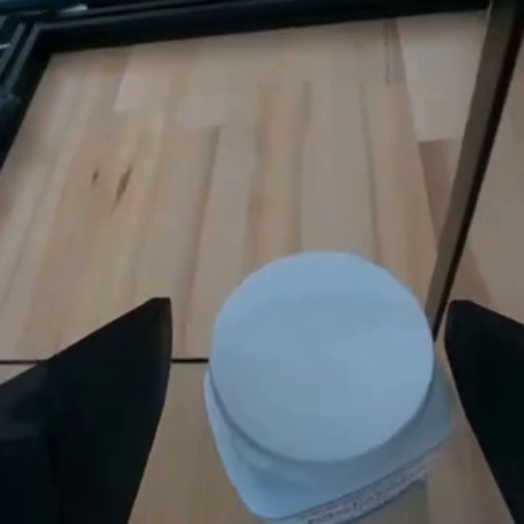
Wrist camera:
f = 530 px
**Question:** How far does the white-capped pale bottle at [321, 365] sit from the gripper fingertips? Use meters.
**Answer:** 0.029 meters

